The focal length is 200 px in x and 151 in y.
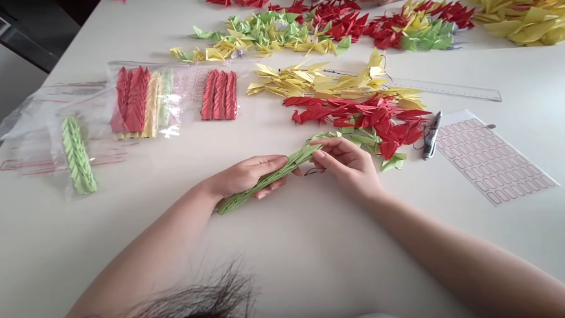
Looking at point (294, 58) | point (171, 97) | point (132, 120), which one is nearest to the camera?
point (132, 120)

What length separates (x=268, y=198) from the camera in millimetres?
325

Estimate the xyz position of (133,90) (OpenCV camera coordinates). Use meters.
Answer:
(-0.274, -0.164, 0.330)

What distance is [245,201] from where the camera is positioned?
31.9cm

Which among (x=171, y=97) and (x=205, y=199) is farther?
(x=171, y=97)

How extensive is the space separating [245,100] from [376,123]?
253 millimetres

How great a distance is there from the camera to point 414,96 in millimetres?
420

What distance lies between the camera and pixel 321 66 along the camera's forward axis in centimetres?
41.3

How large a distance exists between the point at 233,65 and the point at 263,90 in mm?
130

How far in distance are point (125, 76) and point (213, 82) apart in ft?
0.541

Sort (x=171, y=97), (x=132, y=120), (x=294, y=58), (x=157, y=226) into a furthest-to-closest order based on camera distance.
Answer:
(x=294, y=58) → (x=171, y=97) → (x=132, y=120) → (x=157, y=226)

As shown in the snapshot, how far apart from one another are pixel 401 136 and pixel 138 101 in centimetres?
45.8

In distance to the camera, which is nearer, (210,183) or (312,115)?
(210,183)

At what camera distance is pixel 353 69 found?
446 mm

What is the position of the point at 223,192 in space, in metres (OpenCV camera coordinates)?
(-0.077, 0.056, 0.271)

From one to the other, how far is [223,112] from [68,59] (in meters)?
0.495

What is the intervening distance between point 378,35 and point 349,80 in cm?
24.3

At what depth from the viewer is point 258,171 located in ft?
0.910

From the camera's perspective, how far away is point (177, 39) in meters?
0.482

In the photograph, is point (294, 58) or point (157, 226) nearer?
point (157, 226)

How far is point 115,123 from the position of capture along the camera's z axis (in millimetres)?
317

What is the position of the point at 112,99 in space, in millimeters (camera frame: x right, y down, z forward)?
(-314, -143, 329)

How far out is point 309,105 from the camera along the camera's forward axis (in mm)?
380
